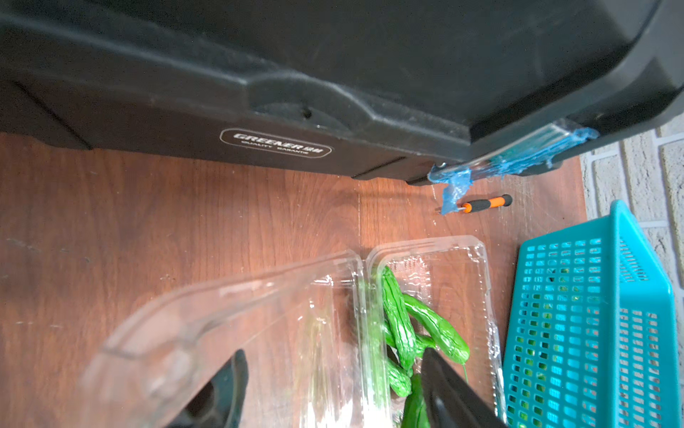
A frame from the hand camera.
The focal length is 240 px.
The black toolbox near (x=367, y=90) — how much sideways and how much up or down to line up? Use cm. Answer: 1.0 right / 8.7 up
Straight-line distance, gripper fingertips to the orange-and-black tool handle near (x=476, y=205)? Use cm. Digits only. Answer: 26.7
How far apart are the fingertips and the teal perforated basket near (x=592, y=367)? Use cm. Digits only. Answer: 27.7
